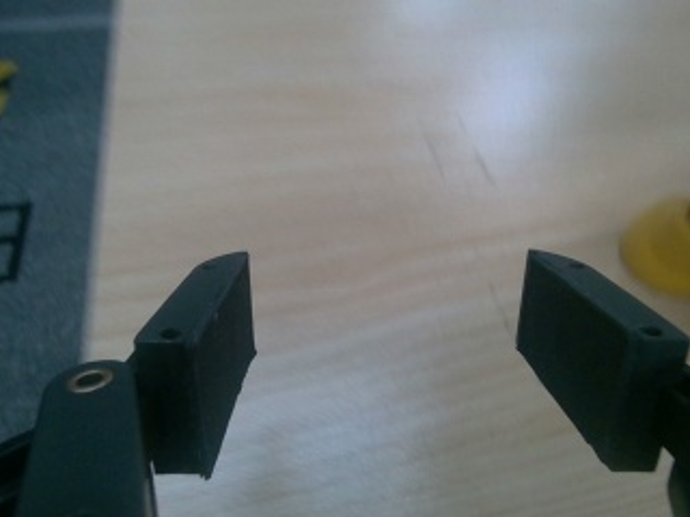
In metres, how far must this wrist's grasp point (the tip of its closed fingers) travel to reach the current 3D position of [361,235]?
0.045

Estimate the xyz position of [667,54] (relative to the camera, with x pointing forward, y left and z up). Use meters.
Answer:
(0.213, -0.146, 0.093)

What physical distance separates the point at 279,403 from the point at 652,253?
5.06 inches

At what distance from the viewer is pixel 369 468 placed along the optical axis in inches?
4.80

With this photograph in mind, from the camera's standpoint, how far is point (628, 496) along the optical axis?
122 mm

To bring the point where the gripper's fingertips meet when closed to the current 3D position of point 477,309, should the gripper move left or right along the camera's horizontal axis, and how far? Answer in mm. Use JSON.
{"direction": "right", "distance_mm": 33}

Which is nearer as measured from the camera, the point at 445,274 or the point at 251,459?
the point at 251,459

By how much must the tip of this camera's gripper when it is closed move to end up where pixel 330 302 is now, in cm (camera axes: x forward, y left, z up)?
(3.0, 1.3, -0.6)

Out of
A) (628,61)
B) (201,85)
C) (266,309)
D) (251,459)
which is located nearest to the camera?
(251,459)

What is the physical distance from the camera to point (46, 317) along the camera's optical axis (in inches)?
29.30

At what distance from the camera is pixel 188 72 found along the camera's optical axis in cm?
18.9

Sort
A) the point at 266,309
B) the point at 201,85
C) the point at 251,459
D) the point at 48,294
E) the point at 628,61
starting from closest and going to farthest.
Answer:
the point at 251,459 → the point at 266,309 → the point at 201,85 → the point at 628,61 → the point at 48,294

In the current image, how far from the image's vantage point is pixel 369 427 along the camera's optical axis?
0.416 ft

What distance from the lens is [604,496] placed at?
4.77 inches

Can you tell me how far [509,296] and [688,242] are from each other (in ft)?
0.194

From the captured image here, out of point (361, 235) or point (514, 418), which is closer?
point (514, 418)

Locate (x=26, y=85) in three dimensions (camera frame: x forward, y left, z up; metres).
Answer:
(0.969, 0.670, 0.365)

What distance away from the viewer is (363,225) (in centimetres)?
15.8

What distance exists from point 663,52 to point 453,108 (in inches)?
4.32

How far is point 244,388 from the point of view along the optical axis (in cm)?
13.0

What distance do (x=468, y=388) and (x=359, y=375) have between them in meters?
0.031

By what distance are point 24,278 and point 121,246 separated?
0.778 meters

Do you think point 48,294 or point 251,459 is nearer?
point 251,459

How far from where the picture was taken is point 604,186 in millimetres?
173

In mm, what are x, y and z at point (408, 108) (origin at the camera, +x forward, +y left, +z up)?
(186, -25, 59)

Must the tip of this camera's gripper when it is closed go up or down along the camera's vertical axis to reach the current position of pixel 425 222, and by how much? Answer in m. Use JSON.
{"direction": "up", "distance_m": 0.020}

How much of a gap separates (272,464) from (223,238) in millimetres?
71
